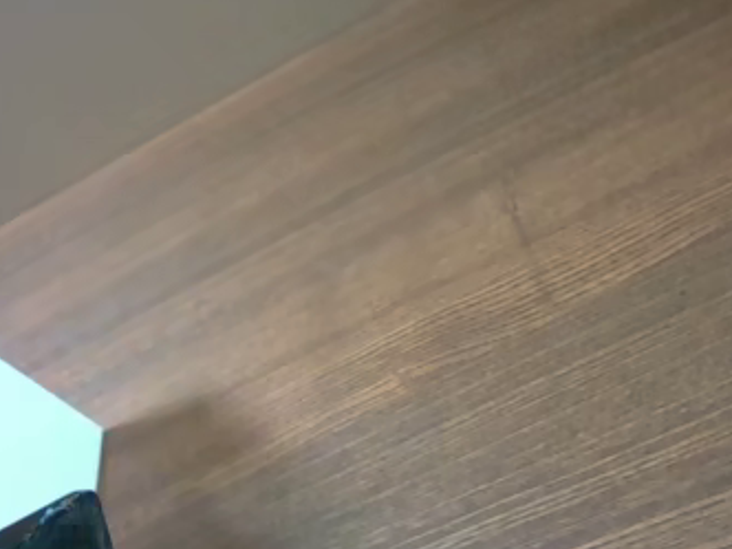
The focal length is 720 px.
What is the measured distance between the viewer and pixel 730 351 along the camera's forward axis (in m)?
0.24

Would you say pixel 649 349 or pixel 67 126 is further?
pixel 67 126

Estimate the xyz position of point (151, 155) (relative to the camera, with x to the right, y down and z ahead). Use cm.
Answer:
(-17.2, -9.7, 61.2)

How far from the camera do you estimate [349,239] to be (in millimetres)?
401

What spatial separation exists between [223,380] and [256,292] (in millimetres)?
58

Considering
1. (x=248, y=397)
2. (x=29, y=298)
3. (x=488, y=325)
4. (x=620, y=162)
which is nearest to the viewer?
(x=488, y=325)

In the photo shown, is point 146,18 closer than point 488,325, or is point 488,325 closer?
point 488,325

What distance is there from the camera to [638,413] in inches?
9.69

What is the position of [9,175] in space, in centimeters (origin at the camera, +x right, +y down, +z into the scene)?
(-29.2, -8.3, 64.1)

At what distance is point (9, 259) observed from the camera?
0.61 meters

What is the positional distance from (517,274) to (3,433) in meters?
0.23

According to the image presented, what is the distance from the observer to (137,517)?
1.121 feet

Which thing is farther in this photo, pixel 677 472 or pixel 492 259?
pixel 492 259

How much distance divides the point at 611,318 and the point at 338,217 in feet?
0.62

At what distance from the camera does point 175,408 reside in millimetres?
380

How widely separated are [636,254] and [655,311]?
0.03 m

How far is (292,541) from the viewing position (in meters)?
0.29

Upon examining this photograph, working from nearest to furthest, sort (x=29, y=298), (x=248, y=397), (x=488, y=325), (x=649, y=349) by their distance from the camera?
(x=649, y=349) < (x=488, y=325) < (x=248, y=397) < (x=29, y=298)

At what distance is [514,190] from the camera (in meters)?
0.36

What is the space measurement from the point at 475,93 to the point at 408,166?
6.7cm

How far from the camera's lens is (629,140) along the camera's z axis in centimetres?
34.1

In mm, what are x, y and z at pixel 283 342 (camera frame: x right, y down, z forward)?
(-40, 34, 372)

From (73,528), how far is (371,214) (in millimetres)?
324
